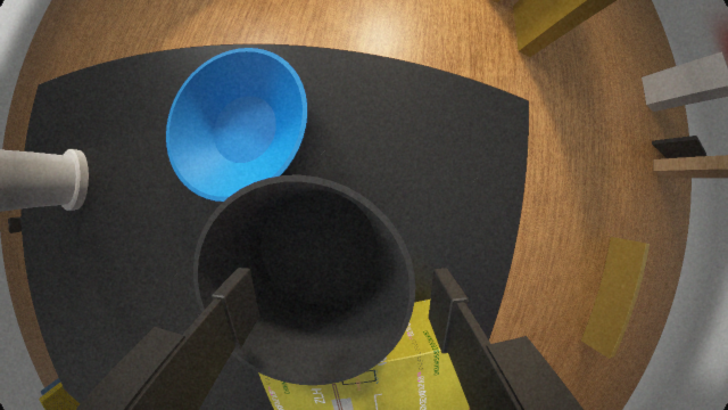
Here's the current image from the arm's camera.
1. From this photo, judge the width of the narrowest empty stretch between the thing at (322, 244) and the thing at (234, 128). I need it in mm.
roughly 9mm
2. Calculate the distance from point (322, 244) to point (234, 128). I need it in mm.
roughly 144mm
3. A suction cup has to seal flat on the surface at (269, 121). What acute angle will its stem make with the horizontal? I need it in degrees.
roughly 89°
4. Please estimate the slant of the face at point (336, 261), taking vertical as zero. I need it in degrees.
roughly 90°
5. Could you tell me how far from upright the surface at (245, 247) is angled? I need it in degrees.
roughly 2°
